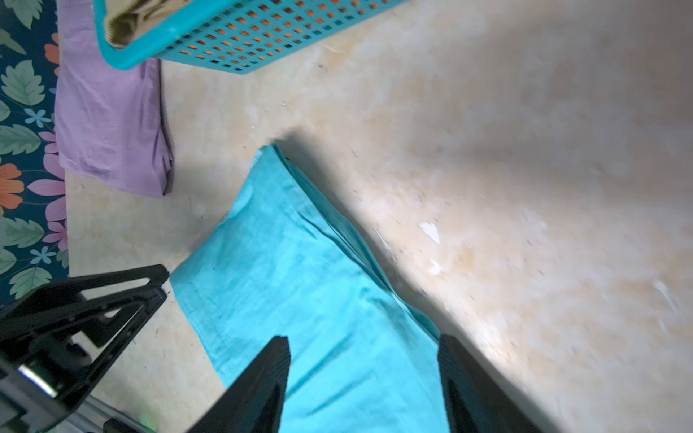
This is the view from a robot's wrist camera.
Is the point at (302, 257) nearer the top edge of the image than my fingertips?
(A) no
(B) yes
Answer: (B) yes
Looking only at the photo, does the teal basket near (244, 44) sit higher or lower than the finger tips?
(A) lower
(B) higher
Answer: (B) higher
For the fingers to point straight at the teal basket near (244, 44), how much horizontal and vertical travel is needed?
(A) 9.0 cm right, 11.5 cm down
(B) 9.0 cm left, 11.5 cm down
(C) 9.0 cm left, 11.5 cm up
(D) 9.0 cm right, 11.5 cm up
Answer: (C) 9.0 cm left, 11.5 cm up
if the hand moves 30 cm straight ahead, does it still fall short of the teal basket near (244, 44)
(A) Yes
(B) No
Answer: (B) No
